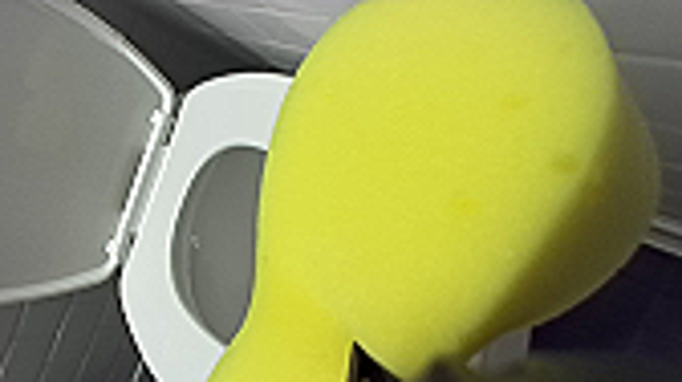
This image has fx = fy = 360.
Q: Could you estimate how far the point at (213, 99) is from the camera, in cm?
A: 46.3 cm
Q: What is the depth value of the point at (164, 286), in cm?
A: 45.6 cm
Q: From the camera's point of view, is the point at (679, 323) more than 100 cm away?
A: no
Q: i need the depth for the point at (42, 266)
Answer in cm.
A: 45.4 cm
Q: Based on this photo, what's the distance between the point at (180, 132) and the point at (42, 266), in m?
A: 0.245 m
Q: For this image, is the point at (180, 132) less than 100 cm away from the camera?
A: yes
